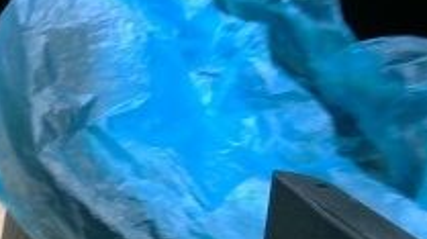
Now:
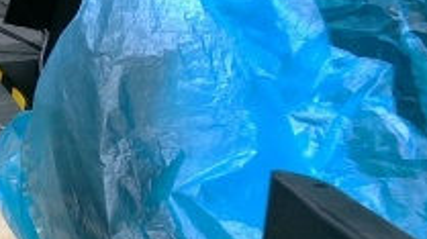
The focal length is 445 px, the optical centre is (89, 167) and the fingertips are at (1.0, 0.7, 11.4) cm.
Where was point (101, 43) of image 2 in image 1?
[29, 20]
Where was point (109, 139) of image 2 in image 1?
[36, 89]
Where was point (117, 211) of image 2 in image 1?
[42, 136]
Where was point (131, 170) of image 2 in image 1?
[53, 109]
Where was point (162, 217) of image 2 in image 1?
[83, 142]
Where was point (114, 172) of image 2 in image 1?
[39, 110]
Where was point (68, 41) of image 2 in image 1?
[6, 20]
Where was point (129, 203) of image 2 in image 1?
[52, 131]
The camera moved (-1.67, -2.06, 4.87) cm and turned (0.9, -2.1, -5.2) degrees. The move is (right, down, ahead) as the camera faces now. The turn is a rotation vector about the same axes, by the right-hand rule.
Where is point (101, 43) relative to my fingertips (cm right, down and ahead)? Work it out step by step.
Match in image 1: (29, 20)
Lens distortion: small
Corrected for the turn = (29, 20) rotated by (-0.9, 2.1, 5.2) degrees = (59, 24)
Shift in x = 59 − 101 = -42 px
Pixels from centre = 59 − 89 = -30 px
Depth = (focal length × move right − pixels from centre × move ahead) ÷ shift = (445 × (-1.67) − (-30) × 4.87) ÷ (-42) = (-743.15 − (-146.1)) ÷ (-42) = -597.05 ÷ (-42) = 14.2 cm
Right of the camera = (x − centre x) × depth ÷ focal length = (101 − 89) × 14.2 ÷ 445 = 0.4 cm
Down from the camera = (y − centre y) × depth ÷ focal length = (43 − 167) × 14.2 ÷ 445 = -4.0 cm
From the fingertips = (right, down, depth) − fingertips = (0.4, -4.0, 14.2) − (1.0, 0.7, 11.4) = (-0.6, -4.7, 2.8) cm
Is that point where the fingertips would close? no
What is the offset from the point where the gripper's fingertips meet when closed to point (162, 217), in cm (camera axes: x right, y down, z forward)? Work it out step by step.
Match in image 1: (83, 142)
Lens distortion: small
Corrected for the turn = (83, 142) rotated by (-0.9, 2.1, 5.2) degrees = (101, 149)
Shift in y = 149 − 217 = -68 px
Pixels from centre = 149 − 167 = -18 px
Depth = (focal length × move down − pixels from centre × move ahead) ÷ shift = (445 × (-2.06) − (-18) × 4.87) ÷ (-68) = (-916.7 − (-87.66)) ÷ (-68) = -829.04 ÷ (-68) = 12.2 cm
Right of the camera = (x − centre x) × depth ÷ focal length = (162 − 89) × 12.2 ÷ 445 = 2.0 cm
Down from the camera = (y − centre y) × depth ÷ focal length = (217 − 167) × 12.2 ÷ 445 = 1.4 cm
From the fingertips = (right, down, depth) − fingertips = (2.0, 1.4, 12.2) − (1.0, 0.7, 11.4) = (1.0, 0.7, 0.8) cm
Is that point where the fingertips would close? maybe
